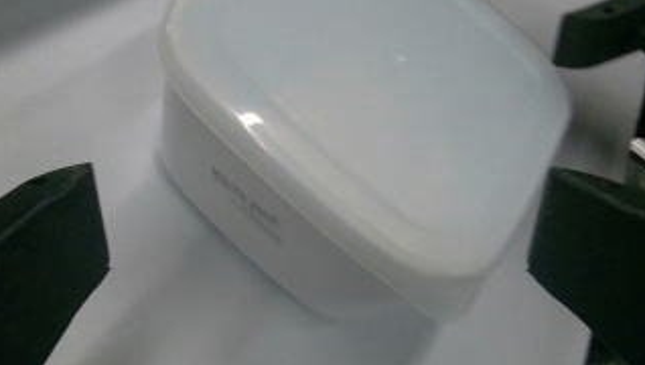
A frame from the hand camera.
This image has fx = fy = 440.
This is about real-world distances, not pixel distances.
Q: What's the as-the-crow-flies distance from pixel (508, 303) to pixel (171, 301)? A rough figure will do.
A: approximately 139 mm
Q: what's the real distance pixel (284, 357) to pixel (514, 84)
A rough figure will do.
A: approximately 120 mm
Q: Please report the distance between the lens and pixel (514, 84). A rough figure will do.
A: approximately 154 mm
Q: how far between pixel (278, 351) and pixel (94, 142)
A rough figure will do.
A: approximately 100 mm
